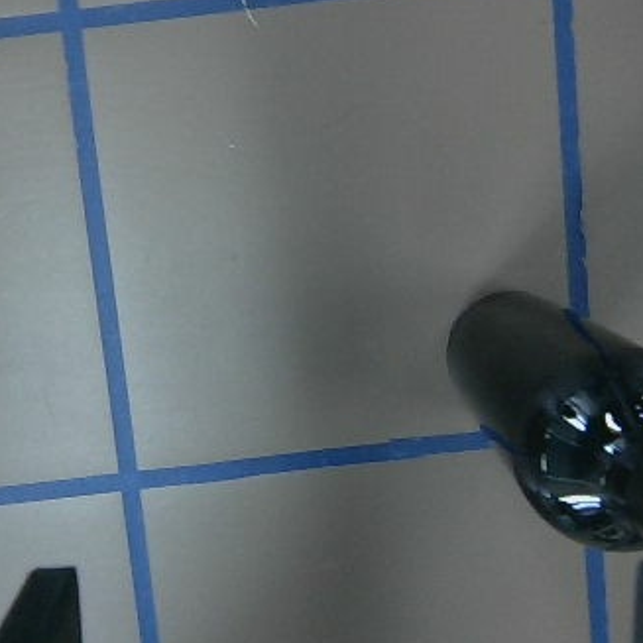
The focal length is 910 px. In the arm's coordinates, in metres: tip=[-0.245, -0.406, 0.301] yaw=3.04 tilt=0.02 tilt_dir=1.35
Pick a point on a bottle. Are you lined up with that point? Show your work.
Bottle: pixel (610, 435)
Where the gripper would land: (306, 293)
Offset right in the image ≈ 0.098 m
Offset up in the image ≈ -0.020 m
Image right, in the arm's axes = (cos(yaw), sin(yaw)) = (cos(3.04), sin(3.04)) = (-0.995, 0.101)
Image up, in the arm's axes = (-sin(yaw), cos(yaw)) = (-0.101, -0.995)
Move = offset right · image right + offset up · image up = 0.098 · (-0.995, 0.101) + (-0.020) · (-0.101, -0.995) = (-0.095, 0.030) m
Goal = tip + move = (-0.245, -0.406) + (-0.095, 0.030) = (-0.340, -0.376) m
Length of the move = √((-0.095)² + 0.030²) = 0.100 m
Lined up (within 0.02 m)? 0.100 ≥ 0.02, so no
